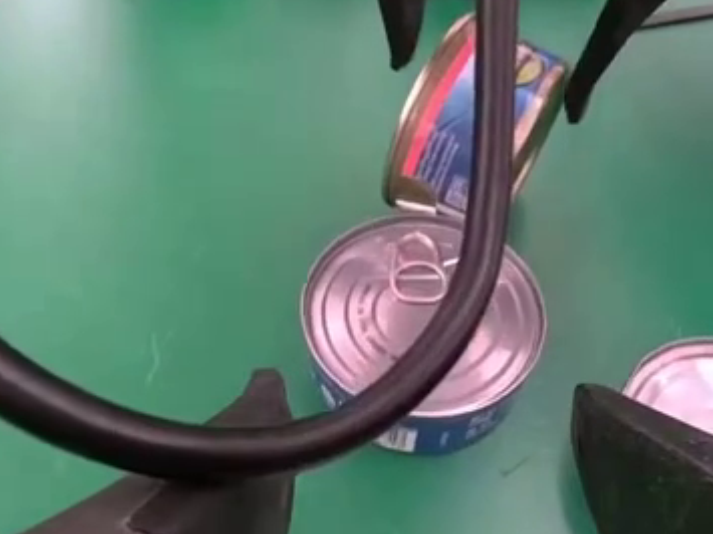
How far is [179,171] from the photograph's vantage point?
32.0 centimetres

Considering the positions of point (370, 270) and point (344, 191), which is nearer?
point (370, 270)

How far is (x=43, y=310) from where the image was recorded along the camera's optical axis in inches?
10.52

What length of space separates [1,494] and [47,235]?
11.8 cm

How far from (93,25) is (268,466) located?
39.6 centimetres

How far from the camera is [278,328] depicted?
26.2cm

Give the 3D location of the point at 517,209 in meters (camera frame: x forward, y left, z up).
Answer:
(0.306, -0.075, 0.027)

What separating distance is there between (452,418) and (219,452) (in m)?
0.150

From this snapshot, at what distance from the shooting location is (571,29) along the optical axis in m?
0.404

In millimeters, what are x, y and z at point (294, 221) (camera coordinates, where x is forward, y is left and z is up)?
(299, 28, 20)

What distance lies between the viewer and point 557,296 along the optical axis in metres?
0.273

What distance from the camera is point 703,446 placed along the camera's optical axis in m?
0.075

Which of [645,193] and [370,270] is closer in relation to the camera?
[370,270]

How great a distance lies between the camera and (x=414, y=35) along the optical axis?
0.256 metres

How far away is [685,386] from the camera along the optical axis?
0.214 metres

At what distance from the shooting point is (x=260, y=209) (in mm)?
304

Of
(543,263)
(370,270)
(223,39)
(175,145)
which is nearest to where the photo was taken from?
(370,270)

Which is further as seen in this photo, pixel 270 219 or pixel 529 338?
pixel 270 219

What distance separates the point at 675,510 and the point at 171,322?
0.726 feet

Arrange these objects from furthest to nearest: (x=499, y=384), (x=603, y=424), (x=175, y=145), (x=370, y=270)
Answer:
(x=175, y=145), (x=370, y=270), (x=499, y=384), (x=603, y=424)

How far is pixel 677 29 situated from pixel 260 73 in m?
0.260

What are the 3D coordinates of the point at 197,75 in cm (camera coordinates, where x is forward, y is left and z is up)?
(36.9, 8.8, 10.6)
